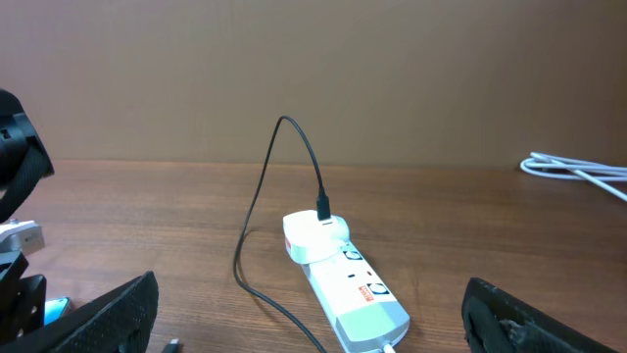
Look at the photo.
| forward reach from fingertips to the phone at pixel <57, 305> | 16.1 cm. |
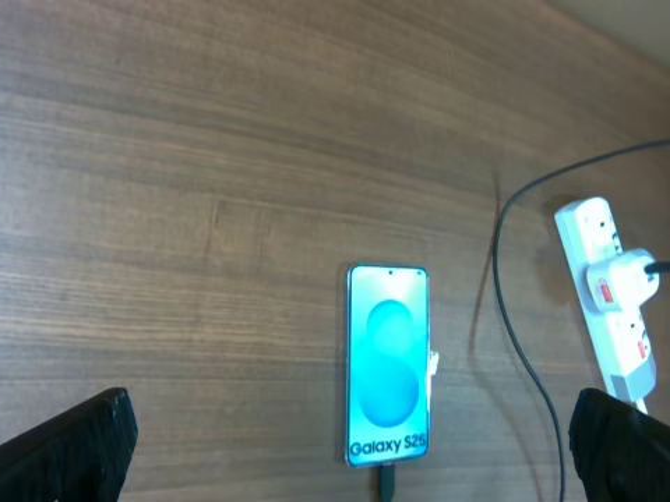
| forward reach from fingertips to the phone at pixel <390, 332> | 21.4 cm. |
